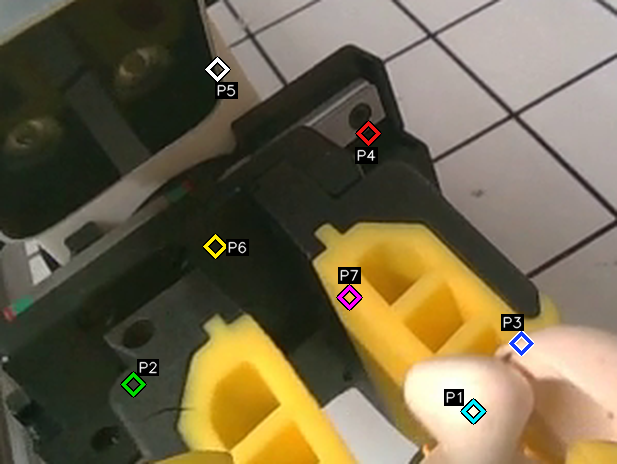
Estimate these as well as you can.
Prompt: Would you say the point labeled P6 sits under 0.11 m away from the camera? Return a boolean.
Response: False

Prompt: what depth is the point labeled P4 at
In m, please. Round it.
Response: 0.18

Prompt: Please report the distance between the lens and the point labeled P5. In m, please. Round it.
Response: 0.13

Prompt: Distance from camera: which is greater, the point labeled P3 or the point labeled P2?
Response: point labeled P2

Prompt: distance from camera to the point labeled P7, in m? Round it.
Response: 0.14

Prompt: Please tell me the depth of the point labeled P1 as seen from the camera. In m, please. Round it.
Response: 0.10

